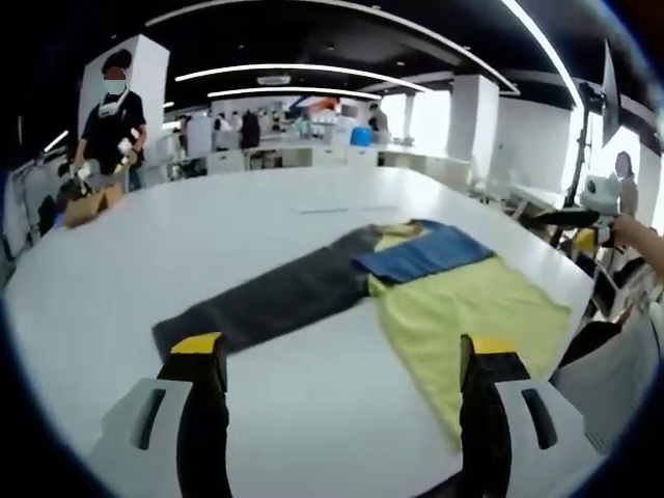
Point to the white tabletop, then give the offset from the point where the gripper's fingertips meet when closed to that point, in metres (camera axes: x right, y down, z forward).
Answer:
[312,415], offset (-0.024, 0.105, 0.031)

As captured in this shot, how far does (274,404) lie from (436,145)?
19.100 feet

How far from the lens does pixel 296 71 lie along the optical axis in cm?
425.4

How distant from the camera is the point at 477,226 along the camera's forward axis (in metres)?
0.561

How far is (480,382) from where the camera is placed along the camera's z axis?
0.058 m

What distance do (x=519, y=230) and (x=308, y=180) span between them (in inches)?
32.39

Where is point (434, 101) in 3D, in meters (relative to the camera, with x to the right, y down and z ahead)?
(2.408, -3.737, 4.473)

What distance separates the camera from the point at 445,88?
405.2 centimetres

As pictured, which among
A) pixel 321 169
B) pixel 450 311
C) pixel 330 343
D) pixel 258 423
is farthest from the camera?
pixel 321 169

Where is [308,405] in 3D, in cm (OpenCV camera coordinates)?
(-3.1, 14.9, 16.4)

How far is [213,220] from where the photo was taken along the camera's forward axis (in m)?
0.495

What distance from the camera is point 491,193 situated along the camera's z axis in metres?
2.872

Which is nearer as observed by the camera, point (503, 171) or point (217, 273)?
point (217, 273)

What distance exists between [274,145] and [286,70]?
12.276 ft

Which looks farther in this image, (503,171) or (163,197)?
(503,171)

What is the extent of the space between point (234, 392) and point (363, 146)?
8.896 ft

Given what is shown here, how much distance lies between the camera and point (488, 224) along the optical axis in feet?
1.915

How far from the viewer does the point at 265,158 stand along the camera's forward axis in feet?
14.551
